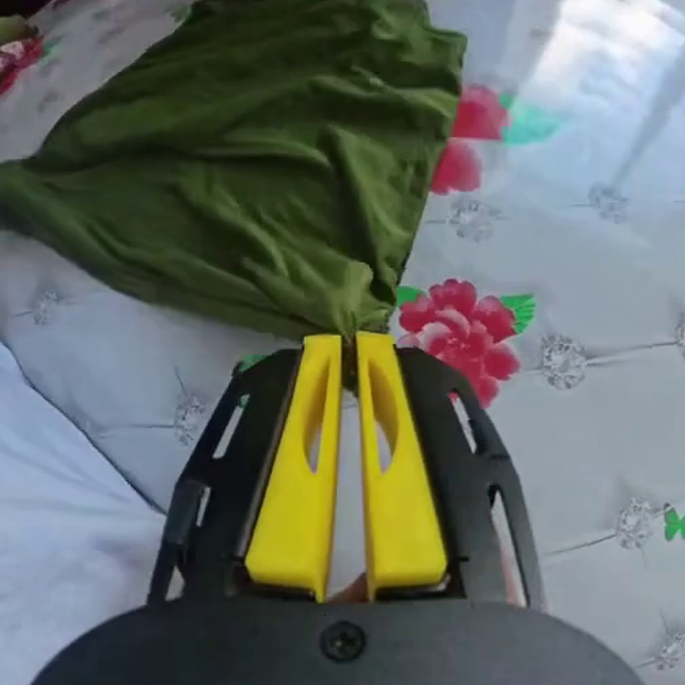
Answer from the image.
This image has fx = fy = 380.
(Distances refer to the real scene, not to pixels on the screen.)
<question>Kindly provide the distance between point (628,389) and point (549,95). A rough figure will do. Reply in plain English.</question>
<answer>Looks like 32 cm.</answer>
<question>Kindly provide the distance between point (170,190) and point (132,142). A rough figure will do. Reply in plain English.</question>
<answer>Looks like 10 cm.</answer>
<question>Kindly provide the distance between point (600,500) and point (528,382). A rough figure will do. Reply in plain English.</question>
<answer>Looks like 11 cm.</answer>
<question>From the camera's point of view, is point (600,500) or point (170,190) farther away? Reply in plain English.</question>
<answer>The more distant is point (170,190).</answer>
